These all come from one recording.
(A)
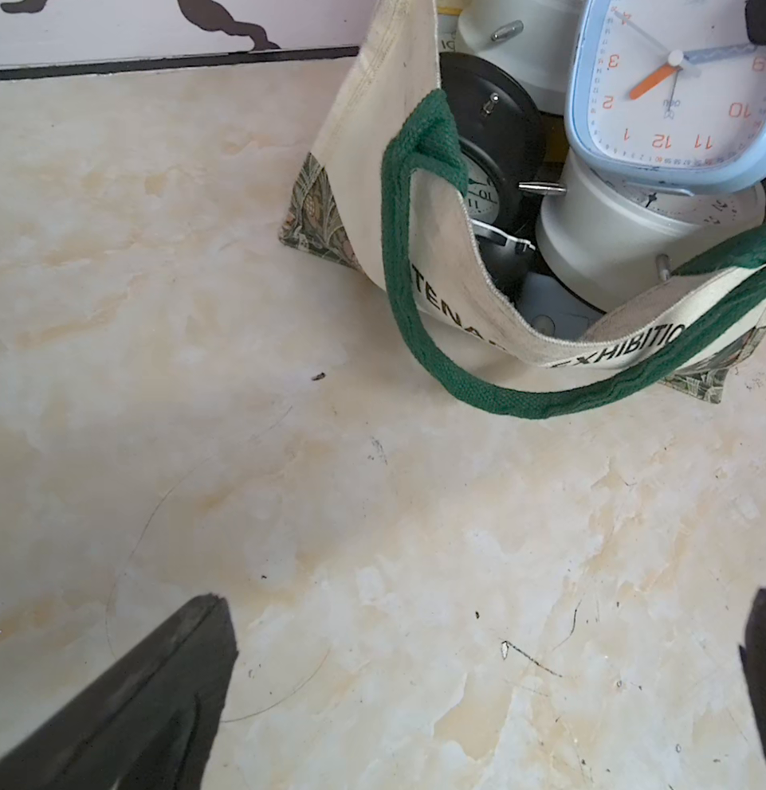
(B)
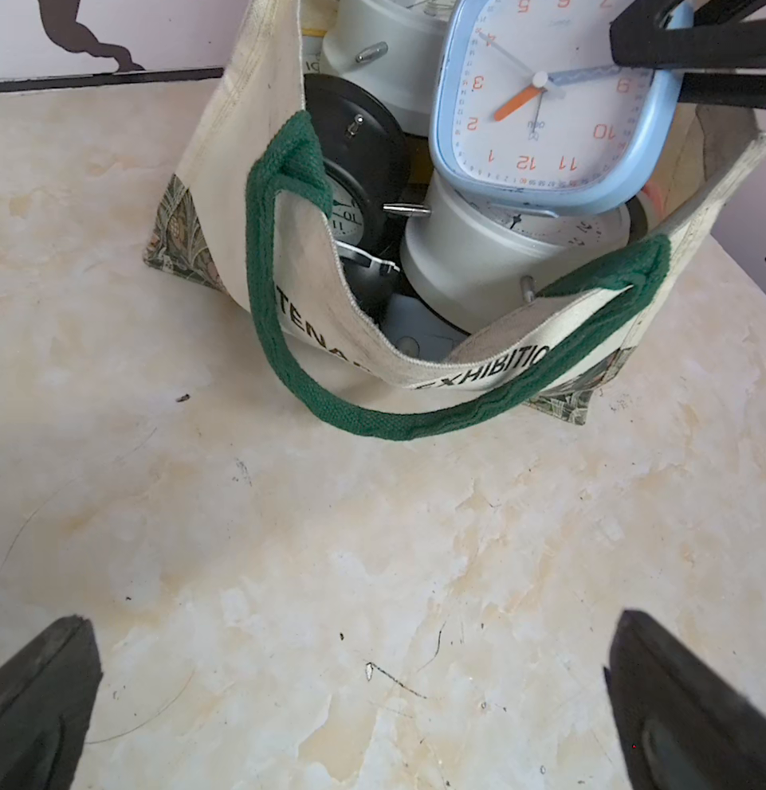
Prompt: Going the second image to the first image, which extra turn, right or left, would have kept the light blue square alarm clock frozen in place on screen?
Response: right

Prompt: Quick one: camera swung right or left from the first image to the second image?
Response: right

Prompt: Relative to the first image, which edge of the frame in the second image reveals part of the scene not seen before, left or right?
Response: right

